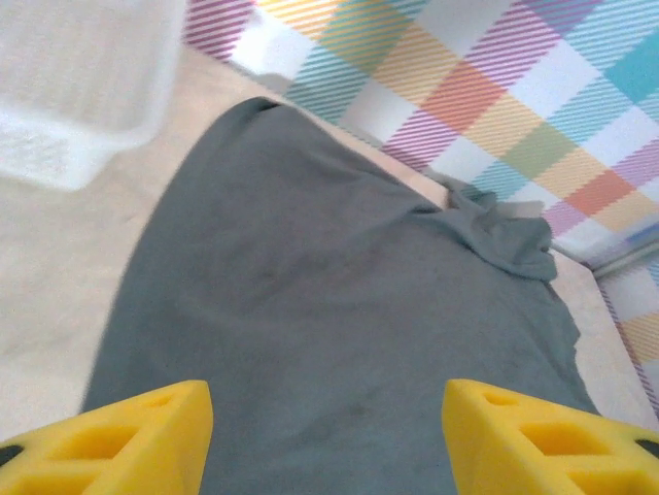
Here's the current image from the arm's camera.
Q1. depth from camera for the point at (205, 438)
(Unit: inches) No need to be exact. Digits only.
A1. 4

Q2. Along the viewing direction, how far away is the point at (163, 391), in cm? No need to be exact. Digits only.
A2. 8

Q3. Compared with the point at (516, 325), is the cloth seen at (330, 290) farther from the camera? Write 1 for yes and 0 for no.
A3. 0

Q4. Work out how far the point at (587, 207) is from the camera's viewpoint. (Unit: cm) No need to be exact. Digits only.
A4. 75

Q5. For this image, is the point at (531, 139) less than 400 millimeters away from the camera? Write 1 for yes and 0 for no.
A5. 0

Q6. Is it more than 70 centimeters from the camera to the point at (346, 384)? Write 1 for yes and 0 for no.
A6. 0

